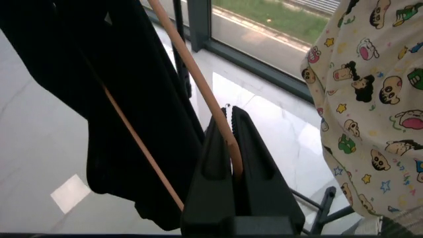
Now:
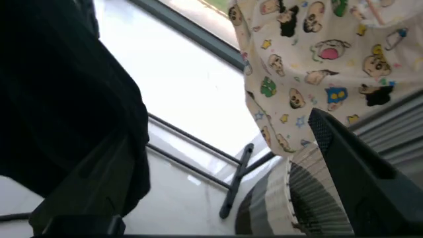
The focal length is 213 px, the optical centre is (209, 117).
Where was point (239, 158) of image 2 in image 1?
[319, 202]
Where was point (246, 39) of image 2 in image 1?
[320, 96]
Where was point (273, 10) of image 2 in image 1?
[347, 78]
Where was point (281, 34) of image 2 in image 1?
[357, 99]
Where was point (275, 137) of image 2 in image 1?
[358, 197]
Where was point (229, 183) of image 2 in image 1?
[309, 229]
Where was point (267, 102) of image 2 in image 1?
[346, 158]
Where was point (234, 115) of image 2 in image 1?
[312, 155]
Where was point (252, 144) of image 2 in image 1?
[334, 188]
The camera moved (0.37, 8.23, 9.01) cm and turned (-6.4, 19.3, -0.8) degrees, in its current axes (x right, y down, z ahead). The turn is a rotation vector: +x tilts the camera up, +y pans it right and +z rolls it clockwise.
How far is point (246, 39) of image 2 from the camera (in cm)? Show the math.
Match in image 1: (320, 96)
Lens distortion: small
Corrected for the turn = (320, 96) rotated by (6.4, -19.3, 0.8) degrees = (241, 76)
Disparity in y = 76 − 39 = 37 px
Pixels from centre = 76 − 117 = -41 px
Depth = (focal length × move down − pixels from centre × move ahead) ÷ disparity = (213 × 8.23 − (-41) × 9.01) ÷ 37 = (1752.99 − (-369.41)) ÷ 37 = 2122.4 ÷ 37 = 57.4 cm
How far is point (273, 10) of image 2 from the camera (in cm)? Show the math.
Match in image 1: (347, 78)
Lens distortion: small
Corrected for the turn = (347, 78) rotated by (6.4, -19.3, 0.8) degrees = (263, 61)
Disparity in y = 61 − 10 = 51 px
Pixels from centre = 61 − 117 = -56 px
Depth = (focal length × move down − pixels from centre × move ahead) ÷ disparity = (213 × 8.23 − (-56) × 9.01) ÷ 51 = (1752.99 − (-504.56)) ÷ 51 = 2257.55 ÷ 51 = 44.3 cm
